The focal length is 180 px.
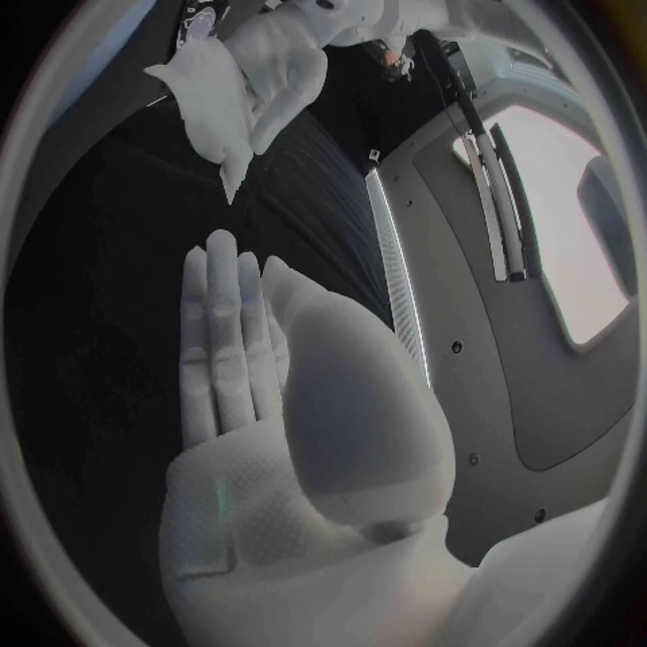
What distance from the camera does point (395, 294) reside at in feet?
5.198

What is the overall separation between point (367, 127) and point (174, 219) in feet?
9.603

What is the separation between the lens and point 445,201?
1427mm

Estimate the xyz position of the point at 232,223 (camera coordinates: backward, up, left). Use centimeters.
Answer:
(-61.0, 30.9, 33.2)

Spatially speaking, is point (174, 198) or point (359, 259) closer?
point (174, 198)

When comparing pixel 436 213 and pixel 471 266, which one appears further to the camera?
pixel 436 213

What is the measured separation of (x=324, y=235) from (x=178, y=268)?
0.899 meters

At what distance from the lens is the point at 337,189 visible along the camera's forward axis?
1.560 metres

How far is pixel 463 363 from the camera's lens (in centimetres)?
106.1

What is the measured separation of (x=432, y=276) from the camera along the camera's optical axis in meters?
1.410

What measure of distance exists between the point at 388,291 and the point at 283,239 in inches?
45.76

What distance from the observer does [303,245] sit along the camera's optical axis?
3.109 ft

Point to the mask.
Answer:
(204,109)

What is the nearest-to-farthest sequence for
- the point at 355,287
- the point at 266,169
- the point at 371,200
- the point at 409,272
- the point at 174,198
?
1. the point at 174,198
2. the point at 266,169
3. the point at 355,287
4. the point at 409,272
5. the point at 371,200

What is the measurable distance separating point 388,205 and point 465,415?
81.62 inches

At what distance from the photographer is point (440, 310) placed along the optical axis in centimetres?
128.8

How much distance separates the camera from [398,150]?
2.160 m

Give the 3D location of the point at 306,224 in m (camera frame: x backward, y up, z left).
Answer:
(-1.030, 0.478, 0.074)
